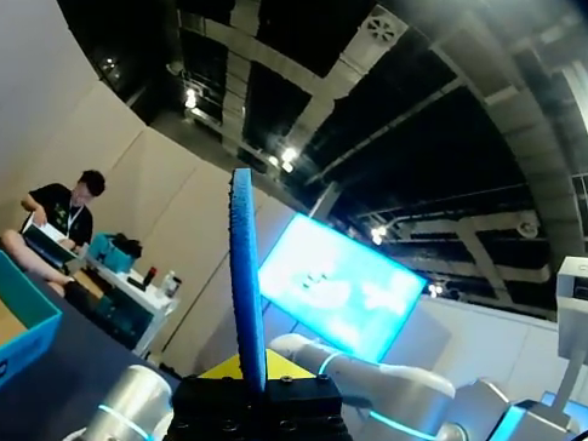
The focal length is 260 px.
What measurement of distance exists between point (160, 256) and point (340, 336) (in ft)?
5.312

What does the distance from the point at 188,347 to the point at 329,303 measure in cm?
127.1

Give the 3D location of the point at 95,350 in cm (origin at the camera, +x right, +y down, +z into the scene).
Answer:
(-63.4, 40.7, 56.1)

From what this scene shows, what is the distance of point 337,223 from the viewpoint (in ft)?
24.886

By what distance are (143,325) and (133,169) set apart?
1.555 meters

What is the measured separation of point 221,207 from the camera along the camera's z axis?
217.9 centimetres

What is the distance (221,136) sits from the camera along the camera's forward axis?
22.691 ft

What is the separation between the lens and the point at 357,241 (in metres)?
1.656

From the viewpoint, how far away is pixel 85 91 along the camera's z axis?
1478 millimetres

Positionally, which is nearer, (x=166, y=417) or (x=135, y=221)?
(x=166, y=417)

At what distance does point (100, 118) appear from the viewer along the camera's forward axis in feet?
5.756

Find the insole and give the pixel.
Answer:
(245, 284)

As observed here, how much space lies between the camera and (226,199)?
220.3cm

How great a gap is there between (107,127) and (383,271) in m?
2.648

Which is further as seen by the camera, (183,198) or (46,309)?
(183,198)

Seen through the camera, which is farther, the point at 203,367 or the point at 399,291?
the point at 203,367

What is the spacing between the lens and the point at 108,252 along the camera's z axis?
1392mm

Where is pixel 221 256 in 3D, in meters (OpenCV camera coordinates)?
(-0.607, 0.296, 2.072)
